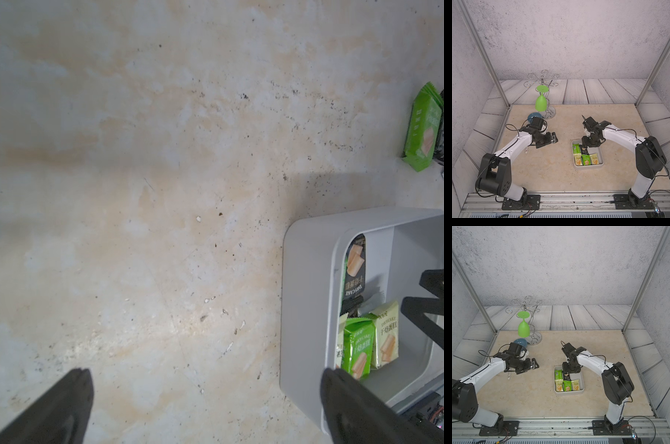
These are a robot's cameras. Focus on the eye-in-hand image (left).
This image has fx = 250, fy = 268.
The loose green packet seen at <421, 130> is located 350 millimeters from the end effector's fingertips.
